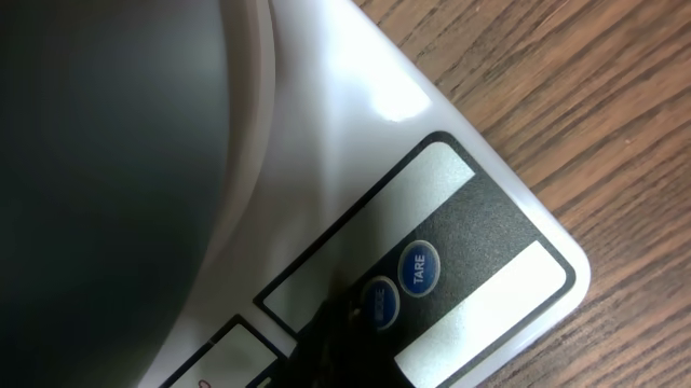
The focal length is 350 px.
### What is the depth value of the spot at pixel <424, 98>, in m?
around 0.085 metres

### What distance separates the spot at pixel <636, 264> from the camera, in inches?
around 4.1 inches

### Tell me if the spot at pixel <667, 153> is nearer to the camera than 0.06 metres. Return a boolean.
false

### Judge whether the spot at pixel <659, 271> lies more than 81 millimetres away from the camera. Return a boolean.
true

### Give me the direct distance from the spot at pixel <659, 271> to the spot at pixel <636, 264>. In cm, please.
around 0.6 centimetres

